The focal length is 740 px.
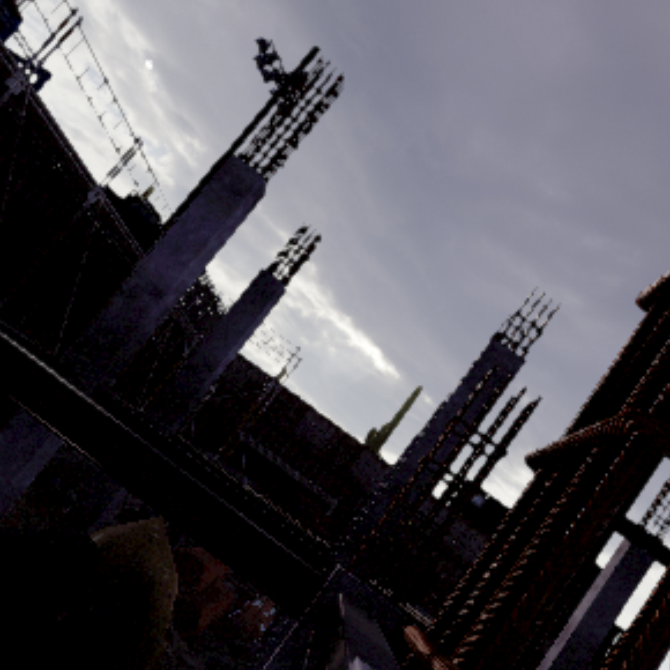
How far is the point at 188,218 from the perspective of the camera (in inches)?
464

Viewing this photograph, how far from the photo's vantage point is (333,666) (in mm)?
4111

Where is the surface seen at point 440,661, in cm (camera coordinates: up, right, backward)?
(-43, 14, -92)

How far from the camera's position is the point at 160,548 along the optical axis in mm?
12113

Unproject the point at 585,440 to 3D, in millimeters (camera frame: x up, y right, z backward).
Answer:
(-156, 367, -1063)

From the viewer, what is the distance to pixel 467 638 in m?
1.00

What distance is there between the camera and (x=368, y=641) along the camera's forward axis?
11.5 ft

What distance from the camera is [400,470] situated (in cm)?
1072

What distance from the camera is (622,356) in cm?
141

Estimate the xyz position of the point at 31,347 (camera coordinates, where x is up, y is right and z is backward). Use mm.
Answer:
(-197, -3877, -9559)

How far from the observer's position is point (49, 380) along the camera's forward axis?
626 centimetres

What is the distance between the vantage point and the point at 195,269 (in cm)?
1185
